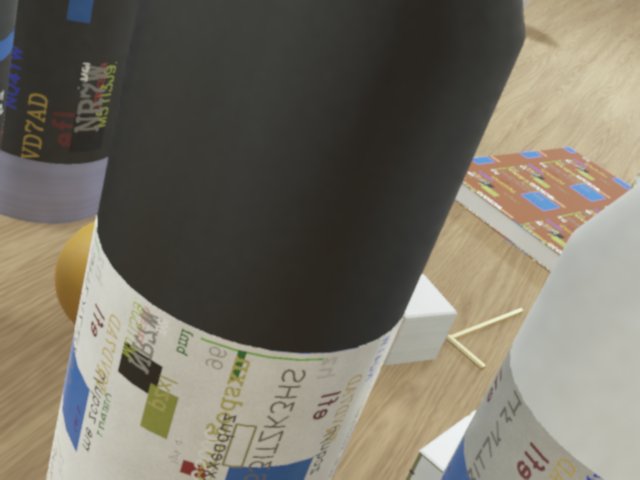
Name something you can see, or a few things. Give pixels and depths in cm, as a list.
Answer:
- hex key [474, 329]: 51.4 cm

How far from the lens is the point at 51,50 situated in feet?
1.382

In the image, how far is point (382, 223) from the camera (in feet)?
0.590

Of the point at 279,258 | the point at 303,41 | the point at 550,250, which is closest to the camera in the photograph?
the point at 303,41

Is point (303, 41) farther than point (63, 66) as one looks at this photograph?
No

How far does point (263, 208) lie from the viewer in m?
0.173

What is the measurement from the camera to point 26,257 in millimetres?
446

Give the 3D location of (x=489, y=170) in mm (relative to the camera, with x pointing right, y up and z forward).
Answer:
(144, 59, 703)

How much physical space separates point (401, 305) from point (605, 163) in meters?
0.715

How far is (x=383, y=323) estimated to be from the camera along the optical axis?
205 mm

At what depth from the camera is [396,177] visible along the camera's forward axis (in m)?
0.174

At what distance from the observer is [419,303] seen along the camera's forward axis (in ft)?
1.497

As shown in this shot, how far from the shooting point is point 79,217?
0.488m

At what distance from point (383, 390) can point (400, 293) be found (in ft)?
0.815

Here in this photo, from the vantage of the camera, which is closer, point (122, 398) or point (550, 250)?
point (122, 398)

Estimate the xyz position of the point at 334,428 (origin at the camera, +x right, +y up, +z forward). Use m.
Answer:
(0.004, -0.050, 0.222)

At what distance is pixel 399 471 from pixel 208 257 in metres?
0.246

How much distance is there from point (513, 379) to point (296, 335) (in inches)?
2.61
